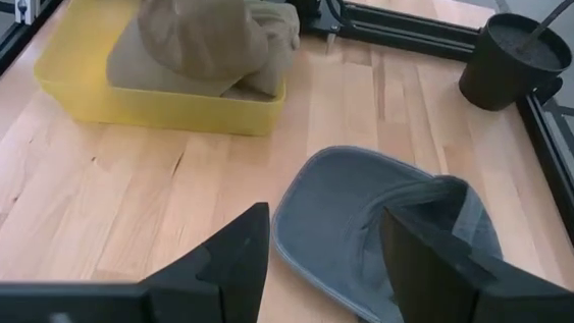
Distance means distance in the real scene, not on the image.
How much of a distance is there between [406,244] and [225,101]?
0.986 feet

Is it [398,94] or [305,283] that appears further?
[398,94]

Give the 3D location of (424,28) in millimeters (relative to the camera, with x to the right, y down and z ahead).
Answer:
(238, -230, 571)

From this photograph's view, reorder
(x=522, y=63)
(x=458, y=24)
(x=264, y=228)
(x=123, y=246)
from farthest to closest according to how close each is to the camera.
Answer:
(x=458, y=24) > (x=522, y=63) > (x=123, y=246) > (x=264, y=228)

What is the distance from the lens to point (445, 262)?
0.07 meters

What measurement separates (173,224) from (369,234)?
20.3 cm

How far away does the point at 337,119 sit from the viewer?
1.464 ft

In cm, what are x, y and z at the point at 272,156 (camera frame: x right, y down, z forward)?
(-1.7, -0.6, 39.6)

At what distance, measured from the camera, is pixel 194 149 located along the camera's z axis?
15.13 inches

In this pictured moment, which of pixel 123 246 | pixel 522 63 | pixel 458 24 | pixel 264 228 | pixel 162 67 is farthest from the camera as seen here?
pixel 458 24

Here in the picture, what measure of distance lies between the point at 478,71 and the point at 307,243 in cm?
36.3

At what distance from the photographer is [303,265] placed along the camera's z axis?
295 mm

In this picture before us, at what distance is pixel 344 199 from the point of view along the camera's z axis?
1.184 feet

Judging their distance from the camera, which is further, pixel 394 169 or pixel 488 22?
pixel 488 22

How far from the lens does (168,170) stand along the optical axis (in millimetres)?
363

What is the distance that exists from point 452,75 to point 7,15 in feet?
2.14

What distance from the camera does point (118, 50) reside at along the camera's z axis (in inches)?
14.65

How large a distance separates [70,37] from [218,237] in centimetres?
41.5

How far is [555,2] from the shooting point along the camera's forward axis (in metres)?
2.67

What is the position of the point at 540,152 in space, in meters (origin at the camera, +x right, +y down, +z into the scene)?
(0.359, -0.013, 0.461)

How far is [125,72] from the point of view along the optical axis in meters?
0.36

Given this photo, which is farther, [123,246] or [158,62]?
[158,62]

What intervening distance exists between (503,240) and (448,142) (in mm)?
144
